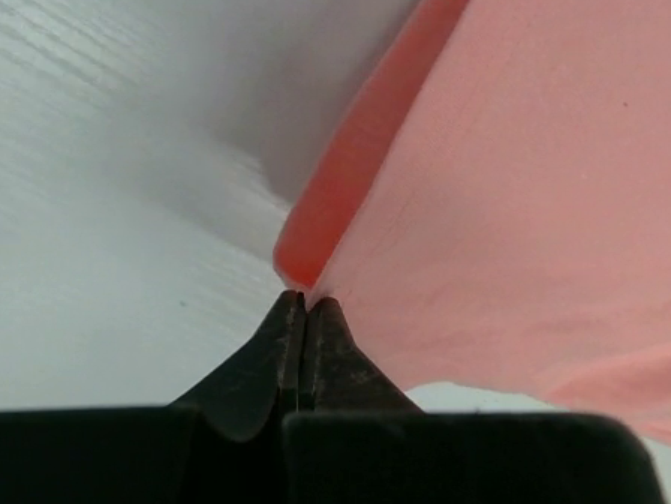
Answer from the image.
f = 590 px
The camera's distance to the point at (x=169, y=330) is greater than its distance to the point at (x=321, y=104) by 3.6 cm.
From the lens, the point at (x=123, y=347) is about 21.3 cm away.
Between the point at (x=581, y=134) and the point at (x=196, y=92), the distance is 12.3 cm.
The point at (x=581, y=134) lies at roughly 19.0 cm from the camera.
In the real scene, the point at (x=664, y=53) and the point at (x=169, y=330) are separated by 18.8 cm, point to point.
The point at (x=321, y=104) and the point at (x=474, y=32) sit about 4.9 cm from each other.
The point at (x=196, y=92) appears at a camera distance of 16.9 cm.
